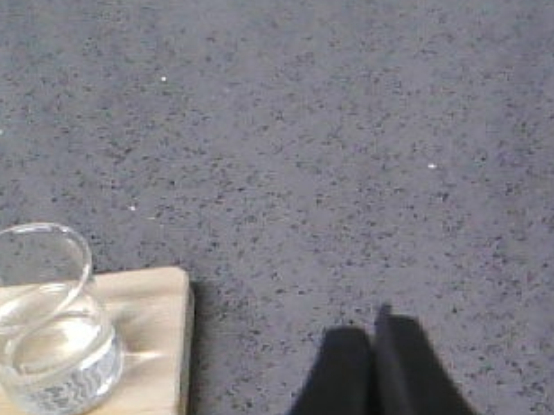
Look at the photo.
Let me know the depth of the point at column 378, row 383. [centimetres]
9.8
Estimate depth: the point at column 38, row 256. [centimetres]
33.6
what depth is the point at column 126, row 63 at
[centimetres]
55.3
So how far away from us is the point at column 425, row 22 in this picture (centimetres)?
54.7
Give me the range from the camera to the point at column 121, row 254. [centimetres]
43.5
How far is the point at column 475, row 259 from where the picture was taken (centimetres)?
40.1
